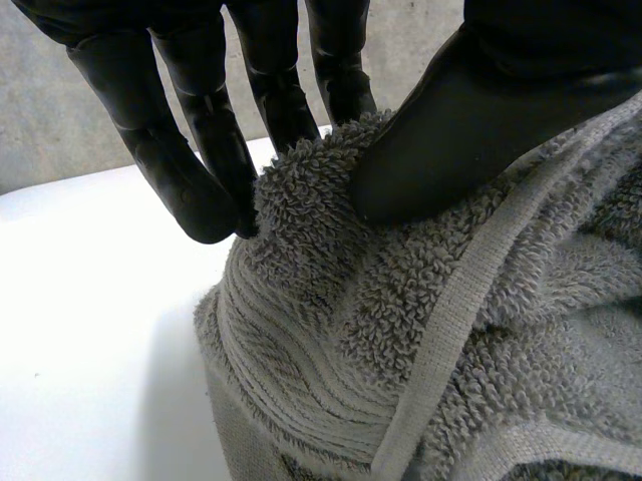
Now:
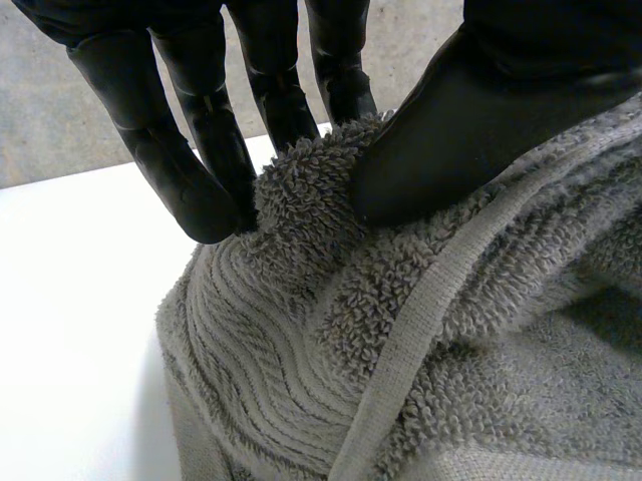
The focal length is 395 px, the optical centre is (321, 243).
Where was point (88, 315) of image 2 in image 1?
[128, 310]
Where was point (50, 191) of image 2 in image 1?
[82, 188]
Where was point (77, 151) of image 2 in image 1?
[108, 148]
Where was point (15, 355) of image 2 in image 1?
[59, 348]
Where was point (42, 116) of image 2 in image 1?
[75, 114]
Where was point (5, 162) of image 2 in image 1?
[39, 159]
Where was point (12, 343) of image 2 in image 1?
[55, 336]
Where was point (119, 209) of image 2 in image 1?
[151, 206]
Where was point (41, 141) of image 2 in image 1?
[74, 138]
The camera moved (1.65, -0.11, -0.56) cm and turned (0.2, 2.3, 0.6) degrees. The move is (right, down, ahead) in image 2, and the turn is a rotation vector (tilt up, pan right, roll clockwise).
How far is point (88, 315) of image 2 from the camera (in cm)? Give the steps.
In image 1: (128, 310)
Lens distortion: small
Corrected for the turn = (128, 310) rotated by (-0.2, -2.3, -0.6) degrees = (109, 315)
Disparity in x = 109 - 88 = 21 px
Pixels from centre = 109 - 321 = -212 px
Depth = (focal length × move right - pixels from centre × move ahead) / disparity = (395 × 1.65 - (-212) × (-0.56)) / 21 = (651.75 - 118.72) / 21 = 533.03 / 21 = 25.4 cm
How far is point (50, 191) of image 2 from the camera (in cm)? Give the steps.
In image 1: (82, 188)
Lens distortion: small
Corrected for the turn = (82, 188) rotated by (-0.2, -2.3, -0.6) degrees = (59, 191)
Disparity in x = 59 - 50 = 9 px, too small to triangulate
Estimated depth ≈ 51.8 cm
